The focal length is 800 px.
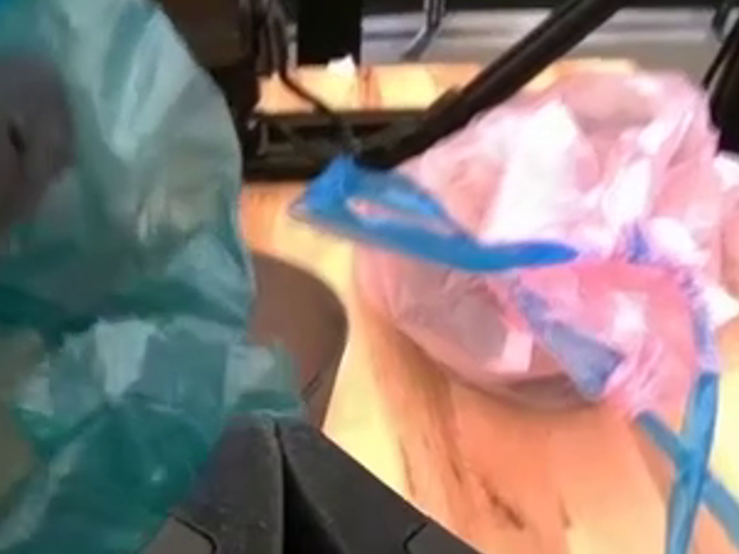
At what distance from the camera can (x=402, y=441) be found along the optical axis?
0.425 m

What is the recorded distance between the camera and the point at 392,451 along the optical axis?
42.0 centimetres

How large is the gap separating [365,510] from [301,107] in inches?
24.21

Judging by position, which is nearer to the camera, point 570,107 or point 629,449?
point 629,449

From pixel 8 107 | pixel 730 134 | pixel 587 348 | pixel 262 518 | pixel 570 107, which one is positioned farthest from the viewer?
pixel 730 134

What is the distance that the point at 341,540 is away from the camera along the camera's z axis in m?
0.071

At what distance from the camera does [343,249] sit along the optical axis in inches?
21.54

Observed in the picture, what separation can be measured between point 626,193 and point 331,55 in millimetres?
573

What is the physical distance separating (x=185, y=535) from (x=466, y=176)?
40.4cm

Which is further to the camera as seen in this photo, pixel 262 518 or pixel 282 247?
pixel 282 247

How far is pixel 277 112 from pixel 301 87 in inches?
1.88

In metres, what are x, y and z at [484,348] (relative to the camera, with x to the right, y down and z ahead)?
(0.051, 0.034, 0.389)

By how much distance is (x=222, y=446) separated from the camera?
9.0 centimetres

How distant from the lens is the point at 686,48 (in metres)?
2.526

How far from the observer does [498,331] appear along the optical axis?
38.2cm

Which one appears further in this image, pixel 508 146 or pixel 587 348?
pixel 508 146

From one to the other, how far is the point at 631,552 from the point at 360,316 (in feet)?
0.640

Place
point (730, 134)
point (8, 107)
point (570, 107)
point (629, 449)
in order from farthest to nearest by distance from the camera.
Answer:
point (730, 134) > point (570, 107) > point (629, 449) > point (8, 107)

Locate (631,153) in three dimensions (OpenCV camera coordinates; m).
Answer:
(0.138, -0.066, 0.472)

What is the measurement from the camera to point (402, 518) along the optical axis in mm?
75

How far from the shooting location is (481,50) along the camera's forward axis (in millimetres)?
2409

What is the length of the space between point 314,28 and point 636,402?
0.657 meters

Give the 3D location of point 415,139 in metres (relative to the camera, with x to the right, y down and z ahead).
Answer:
(0.029, -0.098, 0.592)
